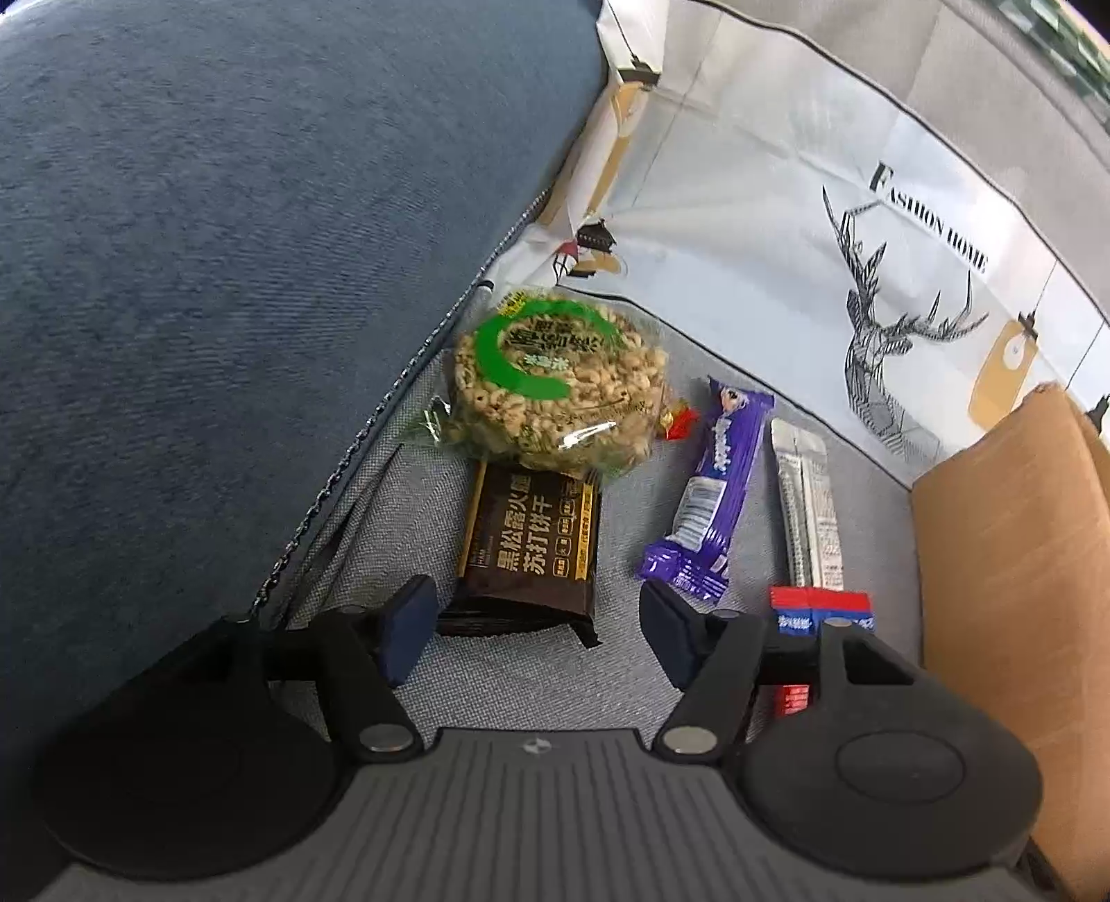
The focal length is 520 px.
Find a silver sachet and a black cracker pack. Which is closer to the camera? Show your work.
Silver sachet: at (809, 507), depth ≈ 23.3 cm
Black cracker pack: at (531, 549), depth ≈ 17.1 cm
Compare the depths: 17.1 < 23.3
Closer: black cracker pack
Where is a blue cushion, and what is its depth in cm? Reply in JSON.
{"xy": [243, 243], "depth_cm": 6.5}
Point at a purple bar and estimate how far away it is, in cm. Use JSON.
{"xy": [715, 486], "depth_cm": 20.4}
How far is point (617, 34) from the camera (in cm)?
21.5
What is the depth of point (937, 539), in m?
0.239
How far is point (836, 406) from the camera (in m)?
0.300
